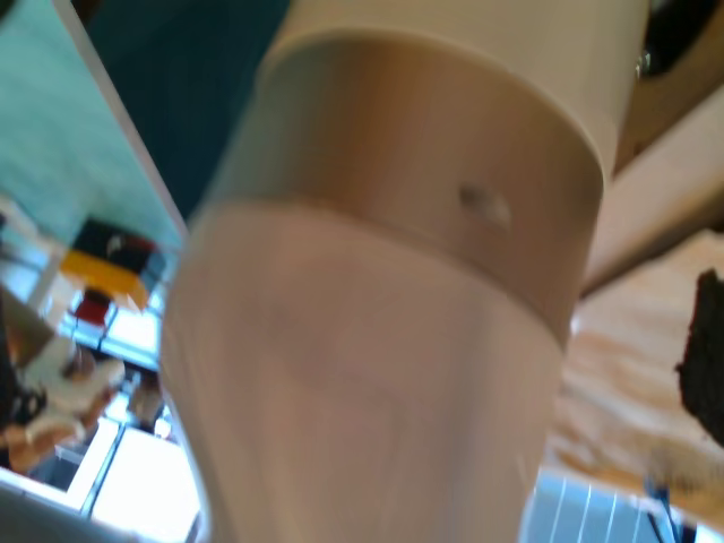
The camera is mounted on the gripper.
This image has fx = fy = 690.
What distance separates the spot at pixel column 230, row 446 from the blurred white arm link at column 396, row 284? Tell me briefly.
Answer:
3.8 centimeters
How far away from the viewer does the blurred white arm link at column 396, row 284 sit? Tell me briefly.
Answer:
That's 11.8 centimeters.
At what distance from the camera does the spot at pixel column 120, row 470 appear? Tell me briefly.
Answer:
241.4 centimeters from the camera.
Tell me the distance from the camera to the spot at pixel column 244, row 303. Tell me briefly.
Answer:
Looks like 11.9 centimeters.
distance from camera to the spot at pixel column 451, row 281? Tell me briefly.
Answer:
Maybe 12.0 centimeters.
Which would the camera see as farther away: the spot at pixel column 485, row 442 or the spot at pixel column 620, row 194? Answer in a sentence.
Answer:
The spot at pixel column 620, row 194 is the farther one.
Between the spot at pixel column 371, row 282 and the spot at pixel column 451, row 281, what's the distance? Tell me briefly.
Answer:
Looks like 1.4 centimeters.
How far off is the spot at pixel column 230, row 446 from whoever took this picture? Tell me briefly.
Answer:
Approximately 11.3 centimeters.
